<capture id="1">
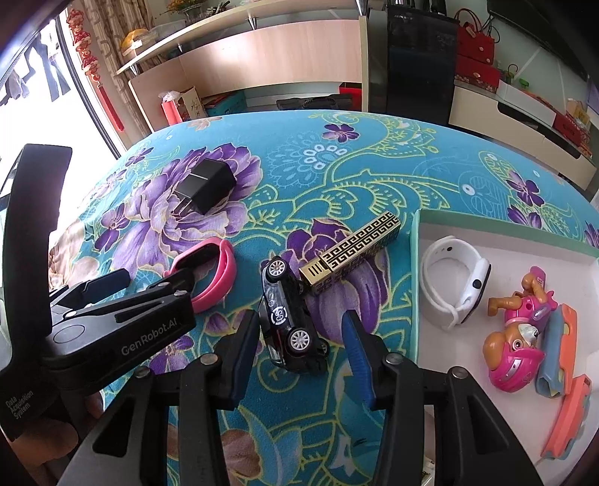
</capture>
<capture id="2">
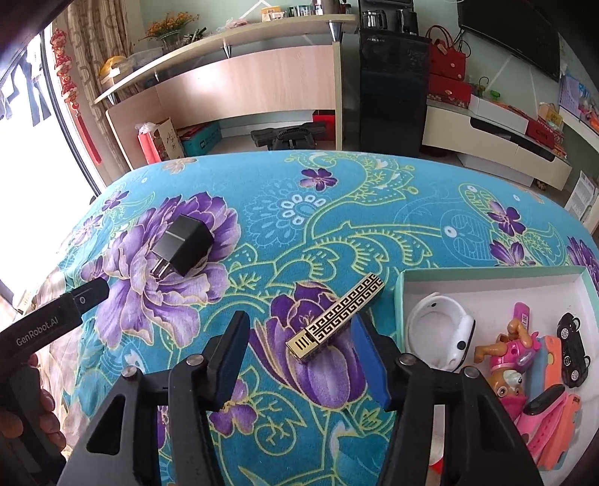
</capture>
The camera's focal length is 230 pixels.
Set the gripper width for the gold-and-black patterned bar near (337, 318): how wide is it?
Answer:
1.5 cm
